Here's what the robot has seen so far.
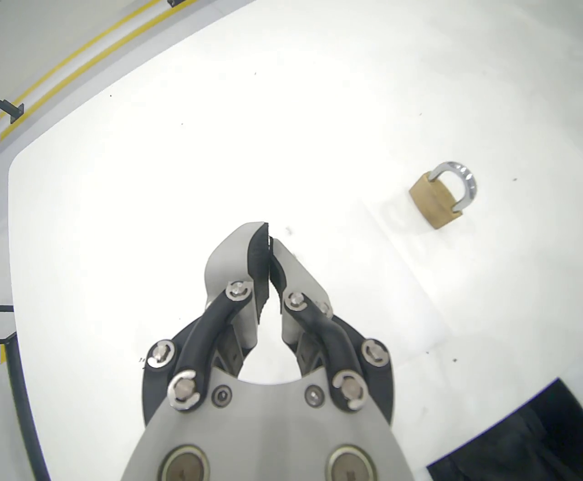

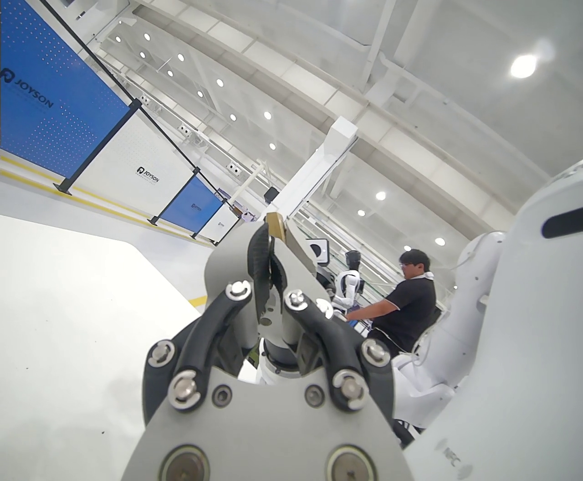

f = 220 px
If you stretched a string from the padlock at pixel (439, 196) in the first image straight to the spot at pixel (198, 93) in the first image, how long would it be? around 31.3 cm
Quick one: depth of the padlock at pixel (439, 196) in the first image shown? around 17.0 cm
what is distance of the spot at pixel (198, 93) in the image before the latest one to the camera around 28.9 cm
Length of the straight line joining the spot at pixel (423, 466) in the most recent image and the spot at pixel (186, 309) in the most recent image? around 58.0 cm
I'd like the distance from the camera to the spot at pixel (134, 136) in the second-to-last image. around 28.9 cm
